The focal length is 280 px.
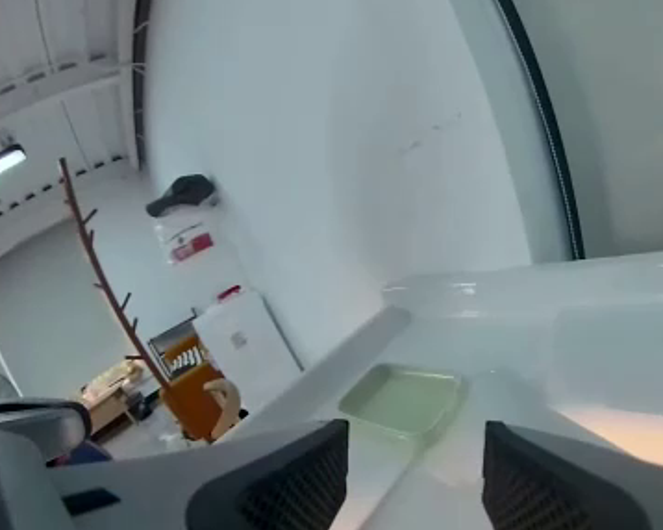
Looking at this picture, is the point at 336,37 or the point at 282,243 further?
the point at 282,243

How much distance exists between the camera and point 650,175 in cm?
20.8

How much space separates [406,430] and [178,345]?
11.264 ft

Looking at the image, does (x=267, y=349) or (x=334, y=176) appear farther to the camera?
(x=267, y=349)

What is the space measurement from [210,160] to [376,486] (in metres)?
1.21

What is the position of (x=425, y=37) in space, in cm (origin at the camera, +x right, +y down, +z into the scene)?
(9.5, -28.2, 28.1)

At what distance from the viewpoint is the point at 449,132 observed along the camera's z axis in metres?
0.31

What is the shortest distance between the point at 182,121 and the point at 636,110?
1.62 m

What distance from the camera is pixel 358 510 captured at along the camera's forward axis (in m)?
0.17

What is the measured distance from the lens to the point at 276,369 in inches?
47.16

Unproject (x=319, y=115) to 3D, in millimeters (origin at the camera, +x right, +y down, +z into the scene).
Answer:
(-32, -270, 494)

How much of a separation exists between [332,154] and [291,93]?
167 mm

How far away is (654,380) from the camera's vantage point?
115mm

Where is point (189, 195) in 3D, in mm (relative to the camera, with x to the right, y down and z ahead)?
(-573, -276, 1124)

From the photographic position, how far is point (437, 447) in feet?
0.64

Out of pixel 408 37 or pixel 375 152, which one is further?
pixel 375 152

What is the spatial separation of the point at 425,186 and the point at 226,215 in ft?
3.23

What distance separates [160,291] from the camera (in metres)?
3.56

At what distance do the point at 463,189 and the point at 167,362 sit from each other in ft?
11.80

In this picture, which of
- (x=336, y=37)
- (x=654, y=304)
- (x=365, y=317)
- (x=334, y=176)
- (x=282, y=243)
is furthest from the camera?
(x=282, y=243)

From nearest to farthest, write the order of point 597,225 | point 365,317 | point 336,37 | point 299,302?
point 597,225
point 336,37
point 365,317
point 299,302

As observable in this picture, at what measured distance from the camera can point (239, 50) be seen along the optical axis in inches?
25.22

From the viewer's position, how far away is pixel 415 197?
391 mm
